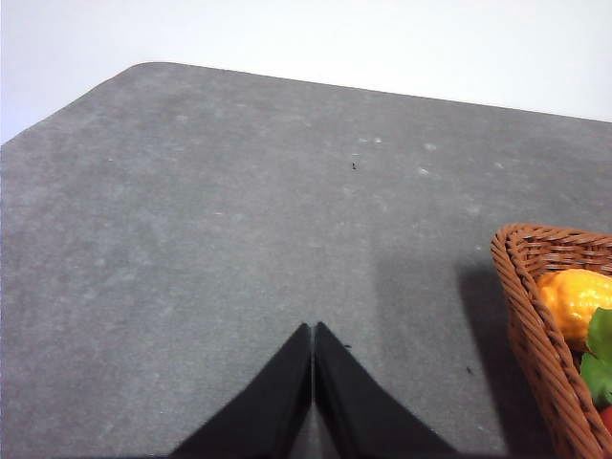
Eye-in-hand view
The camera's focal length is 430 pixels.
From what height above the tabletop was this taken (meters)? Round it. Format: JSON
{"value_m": 0.21}
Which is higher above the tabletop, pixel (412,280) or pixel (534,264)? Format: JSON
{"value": "pixel (534,264)"}
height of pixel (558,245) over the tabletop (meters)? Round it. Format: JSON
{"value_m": 0.06}
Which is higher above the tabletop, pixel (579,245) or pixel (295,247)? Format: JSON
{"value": "pixel (579,245)"}
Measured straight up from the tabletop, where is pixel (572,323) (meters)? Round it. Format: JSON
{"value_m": 0.05}
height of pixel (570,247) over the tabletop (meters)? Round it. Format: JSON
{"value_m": 0.06}
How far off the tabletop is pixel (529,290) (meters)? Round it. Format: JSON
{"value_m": 0.07}
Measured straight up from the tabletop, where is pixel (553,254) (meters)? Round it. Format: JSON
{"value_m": 0.05}
